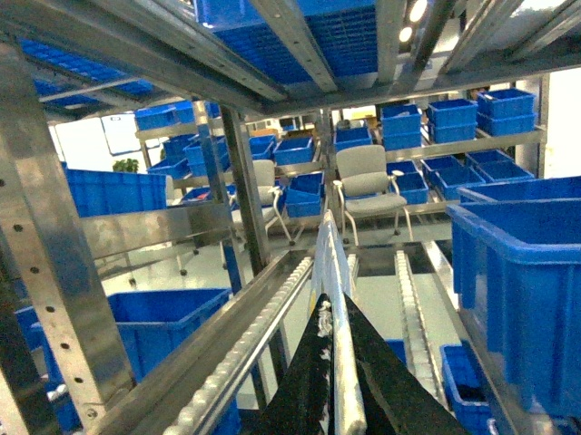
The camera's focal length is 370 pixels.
For this image, determine the depth of the roller track at column 261, row 333. Report lengths in cm. -> It's about 70.3 centimetres away.
The surface at column 332, row 392 closer than the surface at column 40, row 140? -> yes
How far back from the surface at column 354, row 332 is the surface at column 304, row 276 along the optical axis? Report lengths in cm. -> It's 95.3 centimetres deeper.
Would the surface at column 372, row 91 be farther from the viewpoint than the surface at column 64, row 269? -> yes
